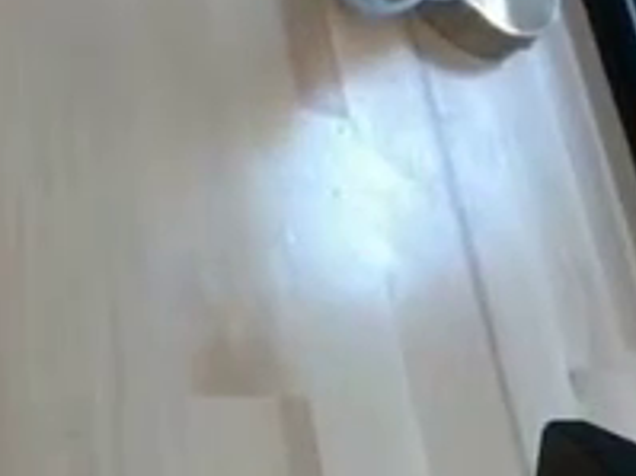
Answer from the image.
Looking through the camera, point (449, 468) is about 32.3 centimeters away.
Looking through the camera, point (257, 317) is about 29.2 centimeters away.
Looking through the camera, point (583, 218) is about 43.8 centimeters away.
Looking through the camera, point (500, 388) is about 35.6 centimeters away.
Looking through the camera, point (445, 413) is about 33.3 centimeters away.
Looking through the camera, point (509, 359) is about 36.6 centimeters away.
